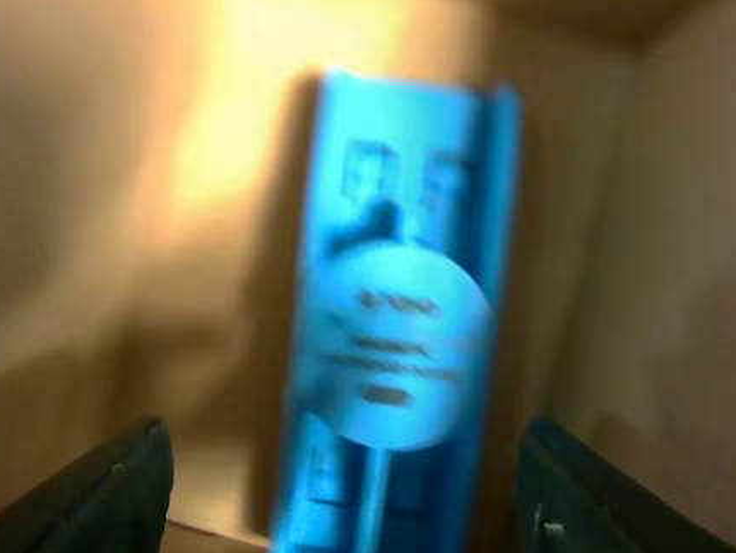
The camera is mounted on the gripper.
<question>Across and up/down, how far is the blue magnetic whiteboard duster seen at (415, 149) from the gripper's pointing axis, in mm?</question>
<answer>Right by 22 millimeters, up by 29 millimeters</answer>
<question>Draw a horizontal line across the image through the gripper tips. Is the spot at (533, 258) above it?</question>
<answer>Yes</answer>
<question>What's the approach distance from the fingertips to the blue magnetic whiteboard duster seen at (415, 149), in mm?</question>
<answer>81 millimeters</answer>
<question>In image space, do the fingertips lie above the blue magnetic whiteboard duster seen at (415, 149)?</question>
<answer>No</answer>
